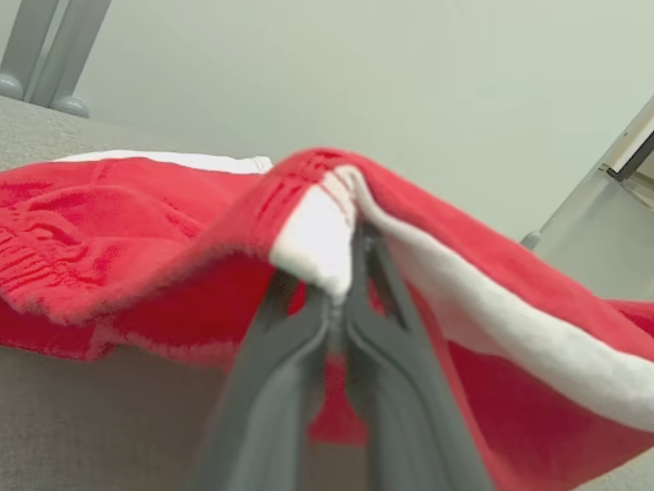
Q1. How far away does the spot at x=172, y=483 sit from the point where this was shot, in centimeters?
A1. 20.9 cm.

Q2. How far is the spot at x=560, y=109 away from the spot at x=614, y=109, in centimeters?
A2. 13.4 cm.

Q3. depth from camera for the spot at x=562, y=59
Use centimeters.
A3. 94.1 cm.

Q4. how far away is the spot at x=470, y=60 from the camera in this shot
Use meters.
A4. 0.869 m.

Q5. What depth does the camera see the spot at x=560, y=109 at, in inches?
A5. 40.1 in.

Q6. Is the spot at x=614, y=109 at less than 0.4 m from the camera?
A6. Nope.

